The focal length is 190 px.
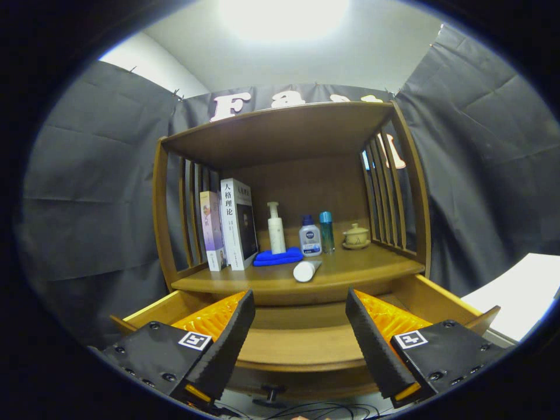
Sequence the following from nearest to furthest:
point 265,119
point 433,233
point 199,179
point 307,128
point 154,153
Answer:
point 265,119, point 307,128, point 199,179, point 433,233, point 154,153

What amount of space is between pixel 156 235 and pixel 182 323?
35.1 centimetres

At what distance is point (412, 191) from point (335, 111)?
24.8 centimetres

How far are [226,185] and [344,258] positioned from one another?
38.0cm

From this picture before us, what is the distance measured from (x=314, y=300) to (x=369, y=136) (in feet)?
1.754

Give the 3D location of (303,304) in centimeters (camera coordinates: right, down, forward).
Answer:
(5.3, 27.2, 42.2)

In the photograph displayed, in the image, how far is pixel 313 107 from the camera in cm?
33.2

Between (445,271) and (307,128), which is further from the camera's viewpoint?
(445,271)

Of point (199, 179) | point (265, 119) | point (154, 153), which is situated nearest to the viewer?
point (265, 119)

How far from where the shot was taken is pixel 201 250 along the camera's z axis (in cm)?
51.3

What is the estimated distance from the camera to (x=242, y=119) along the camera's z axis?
0.357m

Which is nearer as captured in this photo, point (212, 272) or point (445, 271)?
point (212, 272)

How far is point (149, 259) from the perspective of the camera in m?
0.755

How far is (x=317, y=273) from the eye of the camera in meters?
0.377

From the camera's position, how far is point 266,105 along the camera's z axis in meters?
1.287

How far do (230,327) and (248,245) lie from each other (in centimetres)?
44.7

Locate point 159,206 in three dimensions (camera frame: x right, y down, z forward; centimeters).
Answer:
(-27.5, -1.3, 37.3)

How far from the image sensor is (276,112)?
34.5cm

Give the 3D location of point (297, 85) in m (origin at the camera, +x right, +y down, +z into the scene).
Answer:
(0.107, -1.279, 1.353)

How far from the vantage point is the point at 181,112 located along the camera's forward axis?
1235 millimetres

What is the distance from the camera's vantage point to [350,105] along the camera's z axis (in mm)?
316

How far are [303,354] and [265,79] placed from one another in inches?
102.22

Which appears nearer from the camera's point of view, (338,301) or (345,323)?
(345,323)
